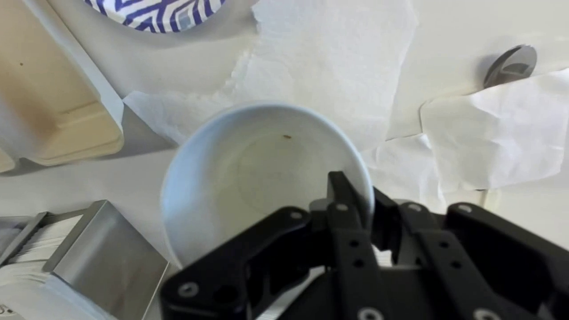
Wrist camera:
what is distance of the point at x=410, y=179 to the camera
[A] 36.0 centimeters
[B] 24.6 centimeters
[A] 36.0 centimeters
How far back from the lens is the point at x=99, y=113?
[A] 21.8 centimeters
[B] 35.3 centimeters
[B] 35.3 centimeters
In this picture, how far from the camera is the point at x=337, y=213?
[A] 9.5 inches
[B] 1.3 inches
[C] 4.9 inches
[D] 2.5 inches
[C] 4.9 inches
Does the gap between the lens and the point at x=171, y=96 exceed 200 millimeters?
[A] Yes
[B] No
[A] Yes
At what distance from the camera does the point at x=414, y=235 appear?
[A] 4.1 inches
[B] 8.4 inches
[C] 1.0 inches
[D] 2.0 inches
[A] 4.1 inches
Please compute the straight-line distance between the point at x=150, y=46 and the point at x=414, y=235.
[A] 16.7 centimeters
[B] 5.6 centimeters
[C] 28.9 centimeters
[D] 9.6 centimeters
[C] 28.9 centimeters
